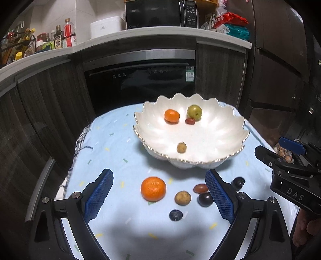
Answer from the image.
Measured from the camera, the spot at pixel 225,133 is 306 mm away.
The z-distance from the camera to the mandarin near 153,188 is 188 mm.
Looking through the camera, the blue tablecloth near 112,144 is about 317 mm away.
